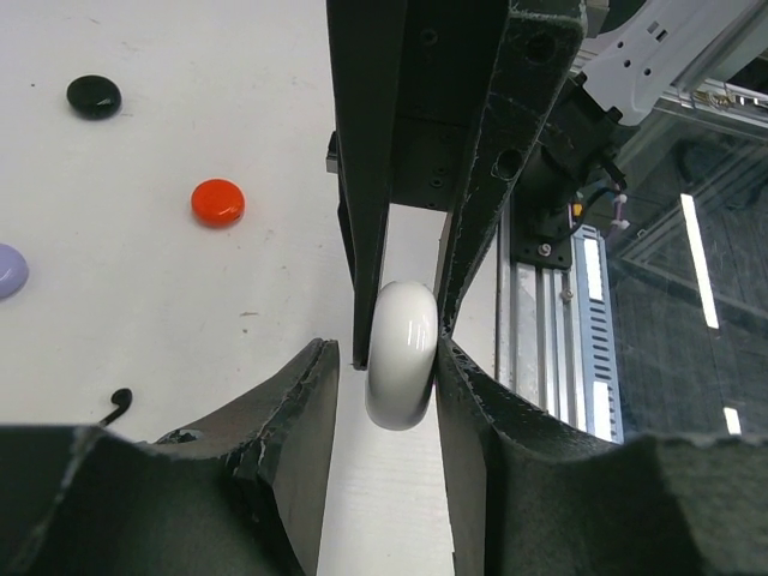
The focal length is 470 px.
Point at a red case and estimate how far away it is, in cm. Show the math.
Pixel: (219, 202)
Edges: (190, 203), (245, 203)
Size in the image = 245 - 190 = 55 px
Physical size: about 5.0 cm
Distance from the camera = focal length * physical size / size in the image = 470 * 5.0 / 55 = 42.7 cm
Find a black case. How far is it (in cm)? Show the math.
Pixel: (94, 96)
Edges: (72, 108), (116, 86)
Size in the image = sqrt((116 - 72)^2 + (108 - 86)^2) = 49 px
Physical size: about 4.8 cm
Distance from the camera = focal length * physical size / size in the image = 470 * 4.8 / 49 = 46.0 cm
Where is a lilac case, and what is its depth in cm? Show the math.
Pixel: (6, 270)
Edges: (14, 249), (14, 294)
Size in the image = 294 - 249 = 45 px
Physical size: about 3.8 cm
Distance from the camera = focal length * physical size / size in the image = 470 * 3.8 / 45 = 39.7 cm
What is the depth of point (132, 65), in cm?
52.3
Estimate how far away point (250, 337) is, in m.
0.412
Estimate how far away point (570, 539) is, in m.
0.045
